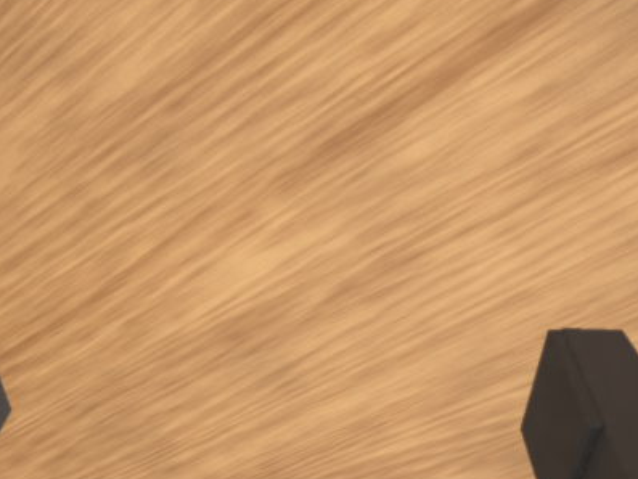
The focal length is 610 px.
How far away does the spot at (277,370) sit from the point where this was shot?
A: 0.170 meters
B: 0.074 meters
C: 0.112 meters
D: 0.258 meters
D
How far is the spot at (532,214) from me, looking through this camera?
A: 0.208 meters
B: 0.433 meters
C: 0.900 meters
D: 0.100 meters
A
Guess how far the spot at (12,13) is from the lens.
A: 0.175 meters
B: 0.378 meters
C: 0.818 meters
A
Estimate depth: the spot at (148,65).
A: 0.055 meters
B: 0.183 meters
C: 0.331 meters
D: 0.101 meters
B
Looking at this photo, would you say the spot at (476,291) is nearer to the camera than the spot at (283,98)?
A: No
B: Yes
A
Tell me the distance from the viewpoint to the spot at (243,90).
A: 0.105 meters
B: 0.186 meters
B
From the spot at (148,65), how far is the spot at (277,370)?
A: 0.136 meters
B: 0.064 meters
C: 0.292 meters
A
